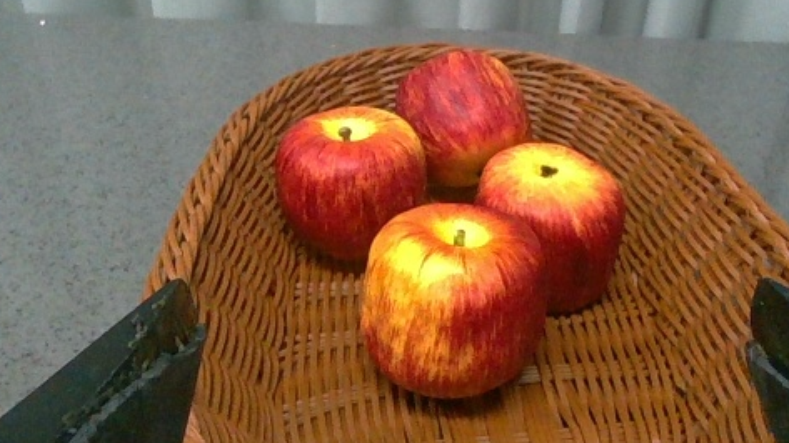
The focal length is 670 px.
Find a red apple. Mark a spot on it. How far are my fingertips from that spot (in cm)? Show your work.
Where the fingertips would meet: at (460, 289), depth ≈ 10.2 cm
Red apple: at (352, 160), depth ≈ 29.2 cm
Forward = object depth − fingertip depth = 29.2 − 10.2 = 19.0 cm
Right of the fingertips ≈ -3.0 cm
Down from the fingertips ≈ -1.6 cm
Total distance = √(forward² + right² + down²) = √(19.0² + (-3.0)² + (-1.6)²) = 19.3 cm
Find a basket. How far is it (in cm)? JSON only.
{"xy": [629, 432], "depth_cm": 24.3}
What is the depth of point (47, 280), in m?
0.328
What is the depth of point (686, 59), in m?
0.605
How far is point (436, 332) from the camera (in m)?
0.228
